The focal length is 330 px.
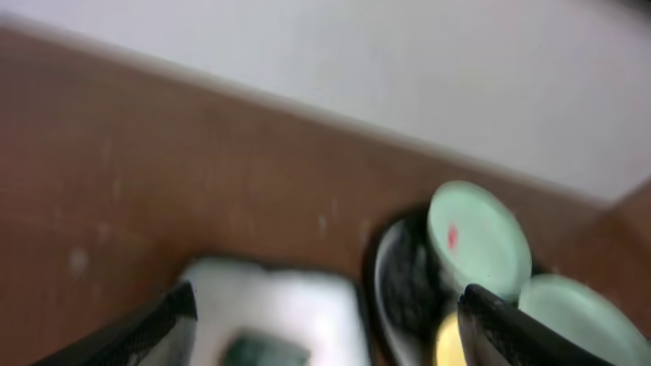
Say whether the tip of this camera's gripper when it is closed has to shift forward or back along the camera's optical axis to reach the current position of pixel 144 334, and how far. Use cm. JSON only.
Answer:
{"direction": "back", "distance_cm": 2.5}

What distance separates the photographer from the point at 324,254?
1.342ft

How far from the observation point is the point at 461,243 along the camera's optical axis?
0.50 m

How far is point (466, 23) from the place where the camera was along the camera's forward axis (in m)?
0.54

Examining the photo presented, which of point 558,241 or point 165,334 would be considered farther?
point 558,241

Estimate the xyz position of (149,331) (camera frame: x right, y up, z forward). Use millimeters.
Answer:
(-39, -32, 71)

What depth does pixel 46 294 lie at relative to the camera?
26.7 centimetres

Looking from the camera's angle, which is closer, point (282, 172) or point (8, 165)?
point (8, 165)

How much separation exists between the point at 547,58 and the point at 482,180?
0.26 m

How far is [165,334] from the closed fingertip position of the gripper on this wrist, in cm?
4.2

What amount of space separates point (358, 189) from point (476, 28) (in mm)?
336

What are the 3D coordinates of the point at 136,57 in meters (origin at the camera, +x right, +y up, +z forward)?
(-0.308, 0.203, 0.527)

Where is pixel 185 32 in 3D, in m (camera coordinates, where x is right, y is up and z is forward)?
(-0.220, 0.235, 0.508)

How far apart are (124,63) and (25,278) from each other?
358mm

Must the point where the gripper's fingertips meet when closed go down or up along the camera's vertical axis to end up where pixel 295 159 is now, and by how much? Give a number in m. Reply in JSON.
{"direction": "up", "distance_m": 0.072}

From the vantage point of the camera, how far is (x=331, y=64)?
56.7 centimetres

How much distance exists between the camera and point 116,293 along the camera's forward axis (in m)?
0.29

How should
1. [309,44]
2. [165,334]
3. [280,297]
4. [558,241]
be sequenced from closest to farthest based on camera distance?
[165,334] → [280,297] → [309,44] → [558,241]

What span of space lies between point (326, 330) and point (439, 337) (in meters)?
0.16

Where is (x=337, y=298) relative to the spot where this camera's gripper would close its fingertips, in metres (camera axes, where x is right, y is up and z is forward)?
(0.011, -0.084, 0.243)

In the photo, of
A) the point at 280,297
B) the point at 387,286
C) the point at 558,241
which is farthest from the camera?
the point at 558,241

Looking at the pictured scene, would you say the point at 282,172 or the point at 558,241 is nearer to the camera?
the point at 282,172

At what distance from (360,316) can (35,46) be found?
1.843ft

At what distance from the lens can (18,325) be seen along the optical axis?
0.25 m

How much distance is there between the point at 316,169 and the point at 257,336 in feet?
0.92

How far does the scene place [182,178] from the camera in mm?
403

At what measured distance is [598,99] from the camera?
2.243 feet
